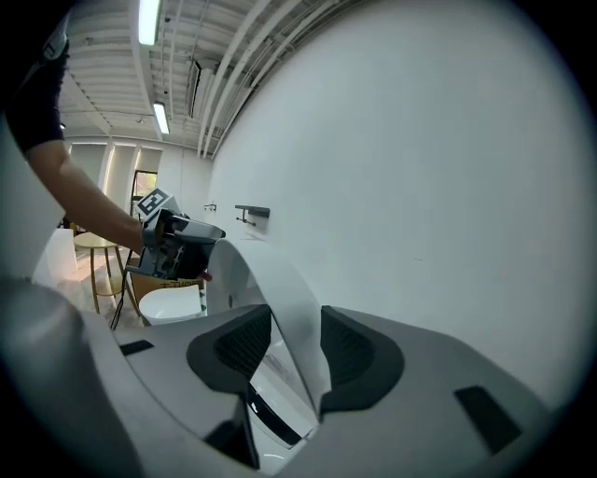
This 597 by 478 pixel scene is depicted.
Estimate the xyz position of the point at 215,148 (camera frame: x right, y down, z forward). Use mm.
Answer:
(-1953, -2140, 2837)

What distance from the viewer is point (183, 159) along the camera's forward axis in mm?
3146

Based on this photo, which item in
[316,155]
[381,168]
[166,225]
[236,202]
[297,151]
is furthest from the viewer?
[236,202]

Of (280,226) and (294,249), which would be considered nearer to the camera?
(294,249)

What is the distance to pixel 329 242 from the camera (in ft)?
1.35

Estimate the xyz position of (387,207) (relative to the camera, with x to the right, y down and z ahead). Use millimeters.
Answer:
(213, -67, 291)

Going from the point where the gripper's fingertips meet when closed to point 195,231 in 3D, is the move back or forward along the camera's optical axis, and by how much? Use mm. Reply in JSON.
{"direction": "forward", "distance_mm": 80}

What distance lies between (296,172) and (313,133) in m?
0.17

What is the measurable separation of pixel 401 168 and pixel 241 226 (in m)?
1.01

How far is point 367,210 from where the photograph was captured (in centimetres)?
32.8

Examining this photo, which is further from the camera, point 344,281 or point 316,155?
point 316,155

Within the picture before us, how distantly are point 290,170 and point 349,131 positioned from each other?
0.965 ft

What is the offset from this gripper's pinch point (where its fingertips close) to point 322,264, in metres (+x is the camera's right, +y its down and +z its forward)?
(0.088, 0.034, 0.322)

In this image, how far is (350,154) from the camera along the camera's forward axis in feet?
1.21

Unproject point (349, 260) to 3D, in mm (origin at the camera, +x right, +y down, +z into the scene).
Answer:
(142, 62, 360)

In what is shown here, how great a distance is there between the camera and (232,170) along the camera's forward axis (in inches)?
56.18

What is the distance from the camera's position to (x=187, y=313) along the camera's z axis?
660 mm

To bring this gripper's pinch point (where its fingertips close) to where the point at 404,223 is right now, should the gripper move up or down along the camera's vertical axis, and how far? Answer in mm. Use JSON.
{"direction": "up", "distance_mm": 81}

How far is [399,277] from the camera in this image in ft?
0.85

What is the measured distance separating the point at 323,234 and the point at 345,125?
14.59 inches

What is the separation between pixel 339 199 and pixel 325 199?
5.3cm

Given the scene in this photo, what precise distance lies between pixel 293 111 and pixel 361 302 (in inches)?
35.51

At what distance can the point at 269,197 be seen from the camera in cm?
71.5

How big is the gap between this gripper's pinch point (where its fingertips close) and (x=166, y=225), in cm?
22.3

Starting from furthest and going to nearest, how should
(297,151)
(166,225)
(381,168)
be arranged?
1. (297,151)
2. (381,168)
3. (166,225)

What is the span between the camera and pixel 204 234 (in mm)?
192
